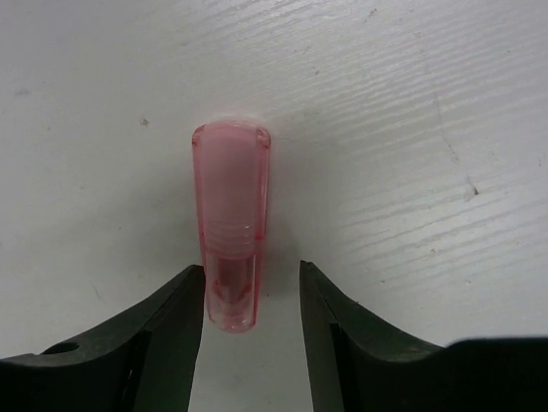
Is the spot at pixel <140, 24> farther from the camera than the spot at pixel <339, 346>, or is it the other way around?
Answer: Depth comparison of the spot at pixel <140, 24> and the spot at pixel <339, 346>: the farther is the spot at pixel <140, 24>.
how far away is the spot at pixel <299, 278> from the camera in this shot
Answer: From the viewpoint of this photo, the spot at pixel <299, 278> is 153 mm away.
If I'm looking through this camera, how far away is the spot at pixel <243, 310>?
Answer: The spot at pixel <243, 310> is at a depth of 158 mm.
How far is the spot at pixel <140, 24> to the spot at pixel <387, 261>?
Answer: The vector from the spot at pixel <140, 24> to the spot at pixel <387, 261> has a length of 126 mm.
Measure how far the spot at pixel <243, 310> and the spot at pixel <299, 278> are from each other.
Answer: The estimated distance from the spot at pixel <299, 278> to the spot at pixel <243, 310> is 27 mm.
So how far away from us is the spot at pixel <7, 196> in this picture?
Answer: From the viewpoint of this photo, the spot at pixel <7, 196> is 158 mm away.
What's the z-distance of the spot at pixel <454, 250> from the camera?
Answer: The camera sees the spot at pixel <454, 250> at a depth of 155 mm.
